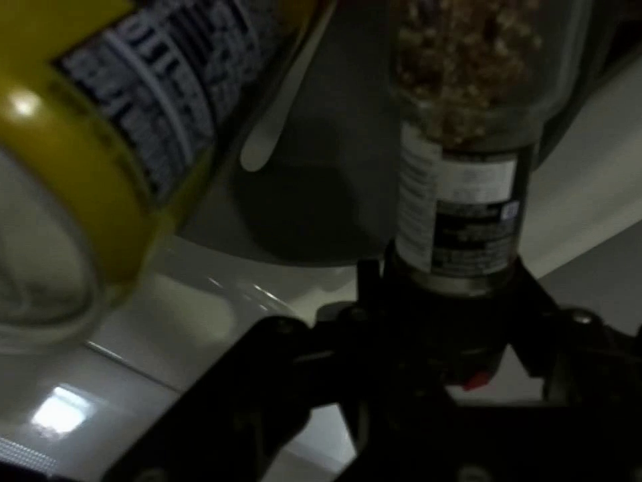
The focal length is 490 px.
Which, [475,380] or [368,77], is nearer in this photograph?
[475,380]

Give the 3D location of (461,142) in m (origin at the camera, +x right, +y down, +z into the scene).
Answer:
(0.032, -0.023, 0.111)

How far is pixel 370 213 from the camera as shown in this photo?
0.733 feet

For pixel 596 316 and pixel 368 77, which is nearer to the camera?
pixel 596 316

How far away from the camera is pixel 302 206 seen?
0.229m

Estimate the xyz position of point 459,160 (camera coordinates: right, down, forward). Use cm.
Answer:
(3.3, -1.9, 11.4)

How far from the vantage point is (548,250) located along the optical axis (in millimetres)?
275

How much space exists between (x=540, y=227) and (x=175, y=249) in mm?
227

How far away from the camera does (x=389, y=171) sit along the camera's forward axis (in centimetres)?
21.8

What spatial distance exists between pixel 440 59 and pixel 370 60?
0.094 m

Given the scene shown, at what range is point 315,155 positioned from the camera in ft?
0.733

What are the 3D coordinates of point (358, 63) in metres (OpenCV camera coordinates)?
(0.015, -0.070, 0.193)

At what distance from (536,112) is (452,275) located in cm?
4.7

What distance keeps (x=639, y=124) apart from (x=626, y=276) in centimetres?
9.8

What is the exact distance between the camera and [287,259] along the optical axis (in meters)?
0.228

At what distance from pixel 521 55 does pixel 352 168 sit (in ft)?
0.415

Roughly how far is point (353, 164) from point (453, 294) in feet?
0.336

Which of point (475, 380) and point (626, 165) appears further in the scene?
point (626, 165)

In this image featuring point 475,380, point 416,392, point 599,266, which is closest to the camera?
point 416,392

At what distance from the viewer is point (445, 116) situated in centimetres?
10.9

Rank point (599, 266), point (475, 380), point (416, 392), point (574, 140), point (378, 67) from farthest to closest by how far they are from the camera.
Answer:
1. point (599, 266)
2. point (574, 140)
3. point (378, 67)
4. point (475, 380)
5. point (416, 392)

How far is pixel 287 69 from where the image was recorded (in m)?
0.195

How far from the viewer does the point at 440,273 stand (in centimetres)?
13.3
